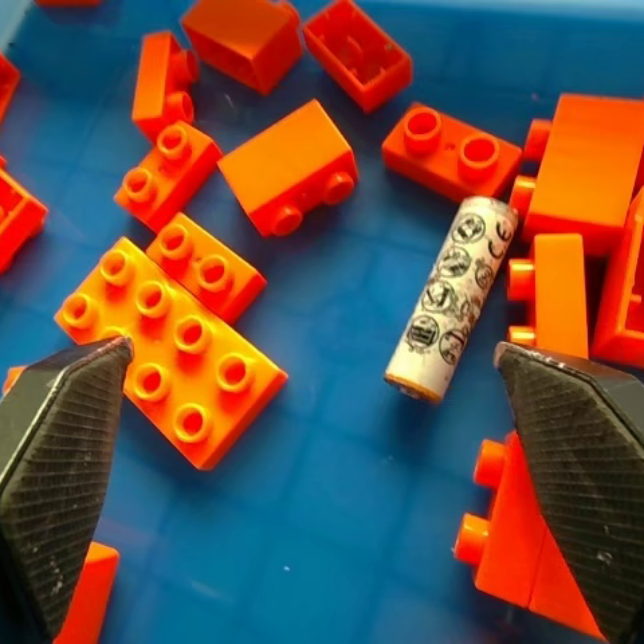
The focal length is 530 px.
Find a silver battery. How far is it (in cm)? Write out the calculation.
Pixel: (452, 297)
Endpoints: (410, 393), (495, 200)
Apparent size = sqrt((495 - 410)^2 + (393 - 200)^2) = 211 px
True size ≈ 5.0 cm
Distance from the camera = focal length * true size / apparent size = 530 * 5.0 / 211 = 12.6 cm
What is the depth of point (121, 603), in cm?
12.9
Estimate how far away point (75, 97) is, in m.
0.191
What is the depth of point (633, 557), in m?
0.064
